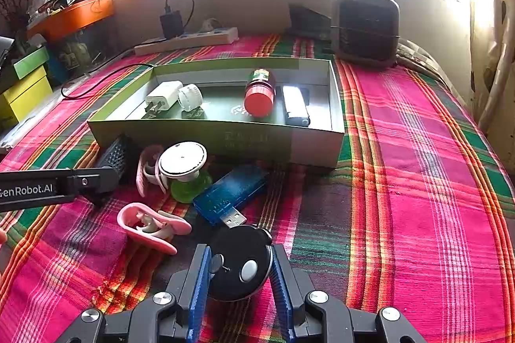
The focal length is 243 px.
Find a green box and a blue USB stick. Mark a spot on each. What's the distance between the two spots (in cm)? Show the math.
Green box: at (317, 153), depth ≈ 17.3 cm
Blue USB stick: at (233, 192), depth ≈ 15.6 cm
Offset across the image ≈ 6.9 cm
Depth offset = 17.3 − 15.6 = 1.7 cm
Total distance = √(offset across the image² + depth offset²) = √(6.9² + 1.7²) = 7.1 cm
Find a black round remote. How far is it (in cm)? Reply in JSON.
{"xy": [239, 267], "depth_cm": 10.6}
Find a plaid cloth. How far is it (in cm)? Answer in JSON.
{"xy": [416, 163], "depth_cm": 17.3}
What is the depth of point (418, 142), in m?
0.191
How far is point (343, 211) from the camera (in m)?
0.152
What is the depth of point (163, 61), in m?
0.426
